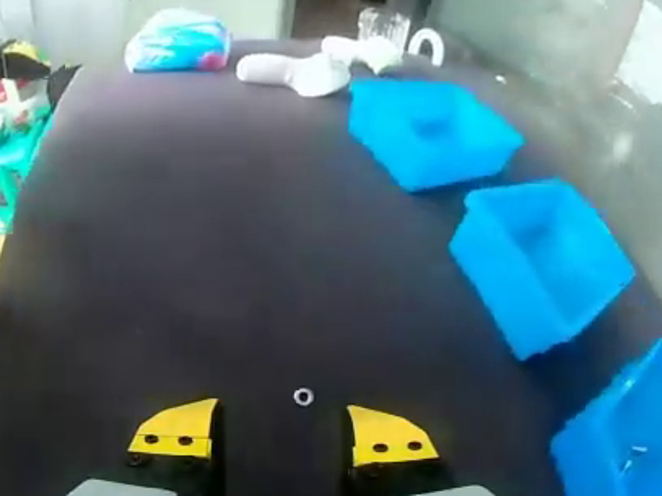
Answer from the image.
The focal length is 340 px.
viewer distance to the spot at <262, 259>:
21.9 cm
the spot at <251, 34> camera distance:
137.3 cm
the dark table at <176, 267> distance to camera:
20.1 cm
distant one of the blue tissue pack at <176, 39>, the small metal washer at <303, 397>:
the blue tissue pack
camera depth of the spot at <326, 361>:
18.4 cm
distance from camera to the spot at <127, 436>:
13.1 cm
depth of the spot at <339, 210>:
26.3 cm
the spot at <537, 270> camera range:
27.1 cm
